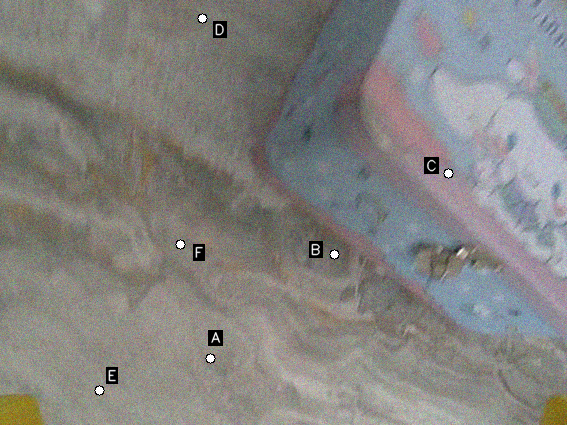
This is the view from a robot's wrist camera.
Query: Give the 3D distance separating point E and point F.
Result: 6.1 centimeters
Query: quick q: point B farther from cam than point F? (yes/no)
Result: yes
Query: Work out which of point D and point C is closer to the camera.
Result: point C
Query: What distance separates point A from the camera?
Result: 19.7 centimeters
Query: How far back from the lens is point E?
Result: 17.2 centimeters
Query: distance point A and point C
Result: 11.4 centimeters
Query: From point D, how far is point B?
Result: 12.1 centimeters
